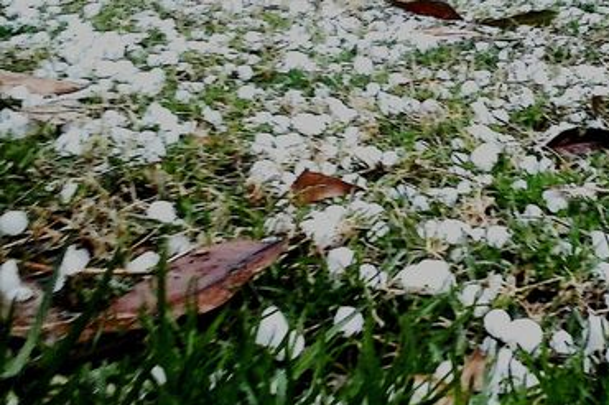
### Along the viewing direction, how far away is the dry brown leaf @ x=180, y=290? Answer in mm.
approx. 448 millimeters

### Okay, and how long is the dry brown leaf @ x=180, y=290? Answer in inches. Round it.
approx. 4 inches

